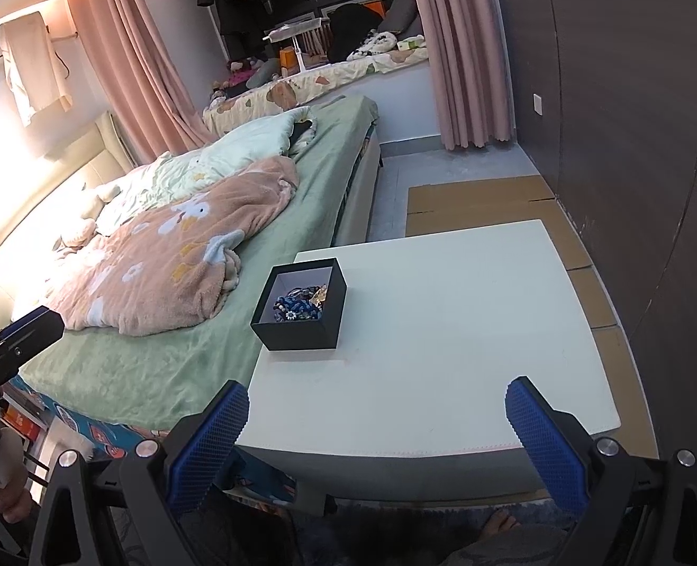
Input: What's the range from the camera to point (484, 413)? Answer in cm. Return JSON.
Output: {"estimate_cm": 30.1}
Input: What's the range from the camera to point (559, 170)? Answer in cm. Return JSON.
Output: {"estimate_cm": 109.3}
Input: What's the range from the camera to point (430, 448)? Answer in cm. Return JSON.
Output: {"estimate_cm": 29.3}
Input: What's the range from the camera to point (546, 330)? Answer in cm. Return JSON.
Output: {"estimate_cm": 34.1}
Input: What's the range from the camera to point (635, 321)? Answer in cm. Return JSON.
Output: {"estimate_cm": 62.7}
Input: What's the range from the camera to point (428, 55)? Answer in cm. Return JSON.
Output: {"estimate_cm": 137.1}
